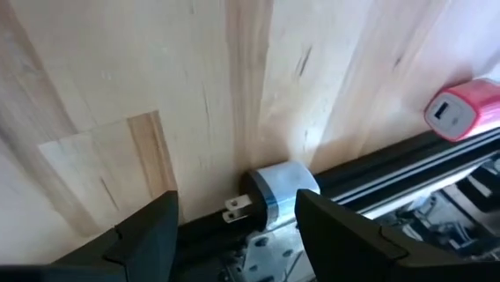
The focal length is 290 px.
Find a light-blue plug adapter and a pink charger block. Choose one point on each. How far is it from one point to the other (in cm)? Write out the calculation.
Light-blue plug adapter: pixel (283, 194), depth ≈ 15.1 cm
Pink charger block: pixel (463, 109), depth ≈ 17.1 cm
Offset in the image plane ≈ 12.4 cm
Depth offset = 17.1 - 15.1 = 2.0 cm
Straight-line distance = √(offset in the image plane² + depth offset²) = √(12.4² + 2.0²) = 12.6 cm
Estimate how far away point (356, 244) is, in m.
0.070
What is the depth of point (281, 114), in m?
0.138
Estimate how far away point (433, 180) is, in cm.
26.7
